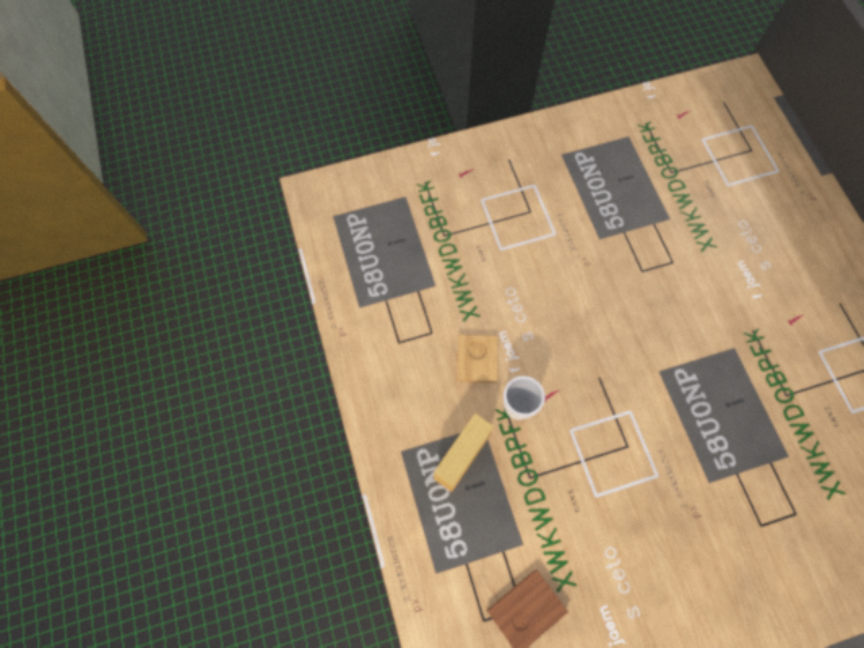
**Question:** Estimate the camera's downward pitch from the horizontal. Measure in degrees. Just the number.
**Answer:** 70

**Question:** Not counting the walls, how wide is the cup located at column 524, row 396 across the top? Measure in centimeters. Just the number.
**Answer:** 4.6

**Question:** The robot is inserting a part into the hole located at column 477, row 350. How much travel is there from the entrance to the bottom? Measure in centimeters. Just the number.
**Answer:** 0.7

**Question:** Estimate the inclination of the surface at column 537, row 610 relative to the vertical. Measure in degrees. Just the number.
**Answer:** 90

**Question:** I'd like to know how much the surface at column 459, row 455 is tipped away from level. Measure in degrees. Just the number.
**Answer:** 0

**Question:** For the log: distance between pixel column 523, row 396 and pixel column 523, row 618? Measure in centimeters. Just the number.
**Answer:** 28.0

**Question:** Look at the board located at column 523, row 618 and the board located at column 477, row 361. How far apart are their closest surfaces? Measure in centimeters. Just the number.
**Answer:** 24.9

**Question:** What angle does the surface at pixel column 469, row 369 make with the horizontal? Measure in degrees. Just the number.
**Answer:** 0

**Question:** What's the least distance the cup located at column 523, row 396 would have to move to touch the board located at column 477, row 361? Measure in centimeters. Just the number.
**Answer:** 2.6

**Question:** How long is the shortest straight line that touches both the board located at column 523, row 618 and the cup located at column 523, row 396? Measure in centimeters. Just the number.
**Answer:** 18.8

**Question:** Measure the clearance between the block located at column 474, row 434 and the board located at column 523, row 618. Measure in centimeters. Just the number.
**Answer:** 14.0

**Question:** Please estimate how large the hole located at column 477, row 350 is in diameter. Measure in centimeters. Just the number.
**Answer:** 2.8

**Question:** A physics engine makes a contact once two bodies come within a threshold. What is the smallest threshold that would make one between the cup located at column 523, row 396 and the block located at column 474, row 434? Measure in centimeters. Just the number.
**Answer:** 3.0

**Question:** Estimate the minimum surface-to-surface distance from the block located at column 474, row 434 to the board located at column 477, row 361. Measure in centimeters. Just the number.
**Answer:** 6.0

